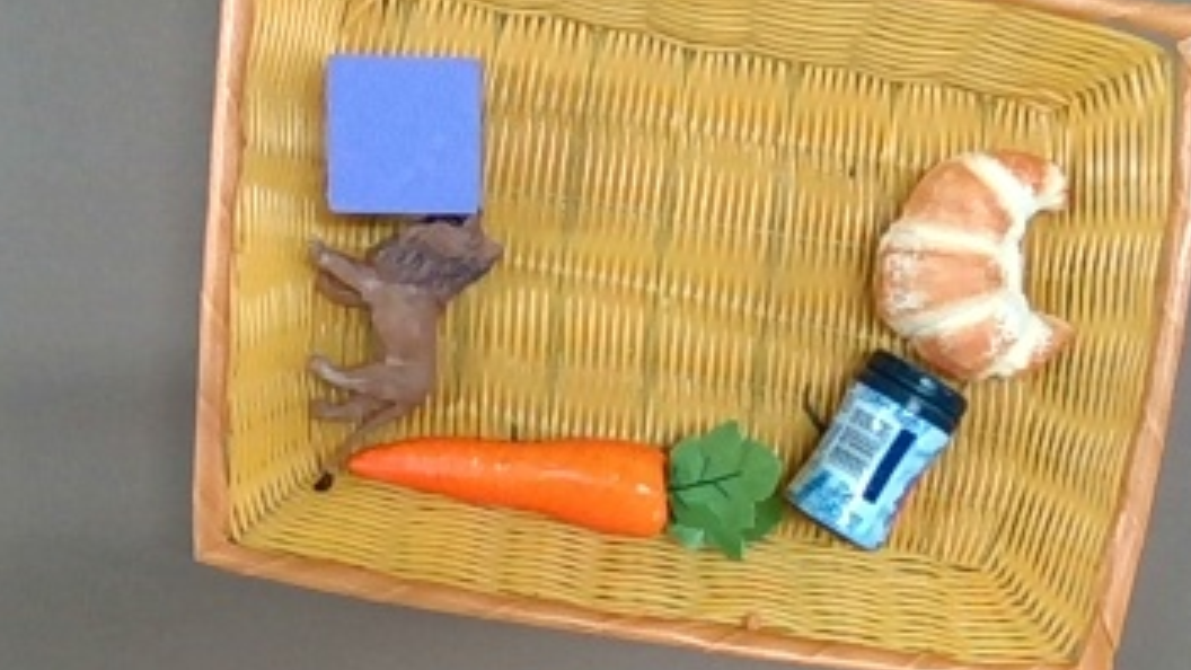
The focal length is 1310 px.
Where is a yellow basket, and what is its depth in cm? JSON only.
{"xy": [1141, 353], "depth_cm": 54.5}
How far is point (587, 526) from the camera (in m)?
0.58
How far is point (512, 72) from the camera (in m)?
0.57
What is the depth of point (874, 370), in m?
0.57
